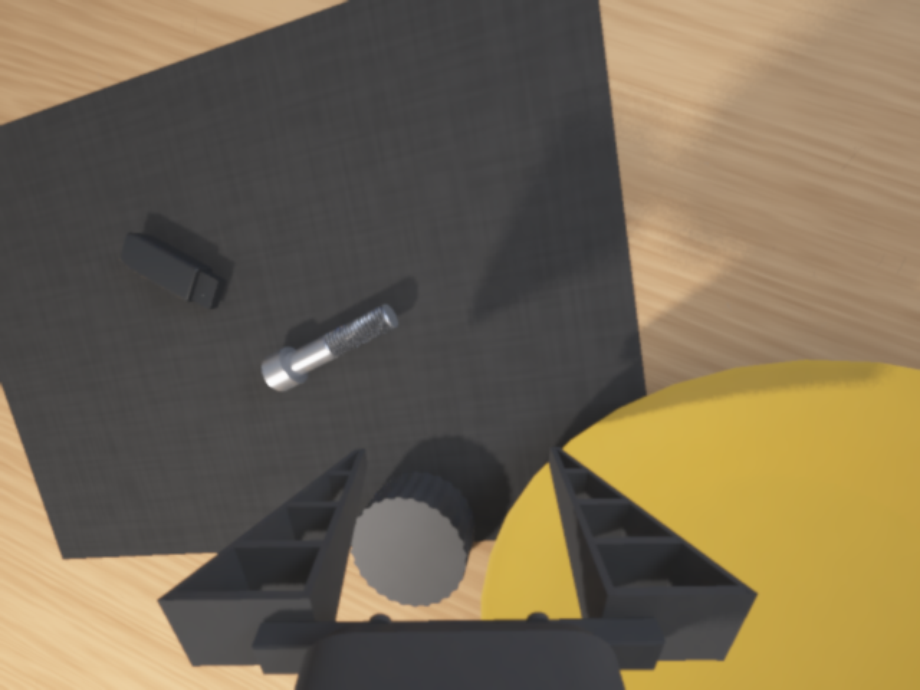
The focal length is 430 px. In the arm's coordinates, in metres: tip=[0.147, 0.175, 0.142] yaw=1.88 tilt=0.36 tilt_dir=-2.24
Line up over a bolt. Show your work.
Bolt: at (325, 348)
Going straight down, the gripper lands at: (476, 415)
Error right in the image: about -0.066 m
Error up in the image: about 0.032 m
Image right, in the arm's axes = (cos(yaw), sin(yaw)) = (cos(1.88), sin(1.88)) = (-0.304, 0.953)
Image up, in the arm's axes = (-sin(yaw), cos(yaw)) = (-0.953, -0.304)
Move = error right * image right + error up * image up = -0.066 * (-0.304, 0.953) + 0.032 * (-0.953, -0.304) = (-0.010, -0.073) m
Target = tip + move = (0.147, 0.175) + (-0.010, -0.073) = (0.137, 0.102) m
Distance to move = sqrt((-0.010)^2 + (-0.073)^2) = 0.074 m
Lined up before the move (within 0.02 m)? 0.074 >= 0.02, so no
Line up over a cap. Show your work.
Cap: at (414, 539)
Going straight down, the gripper lands at: (476, 415)
Error right in the image: about -0.024 m
Error up in the image: about -0.051 m
Image right, in the arm's axes = (cos(yaw), sin(yaw)) = (cos(1.88), sin(1.88)) = (-0.304, 0.953)
Image up, in the arm's axes = (-sin(yaw), cos(yaw)) = (-0.953, -0.304)
Move = error right * image right + error up * image up = -0.024 * (-0.304, 0.953) + (-0.051) * (-0.953, -0.304) = (0.056, -0.007) m
Target = tip + move = (0.147, 0.175) + (0.056, -0.007) = (0.203, 0.168) m
Distance to move = sqrt(0.056^2 + (-0.007)^2) = 0.056 m
Lined up before the move (within 0.02 m)? 0.056 >= 0.02, so no
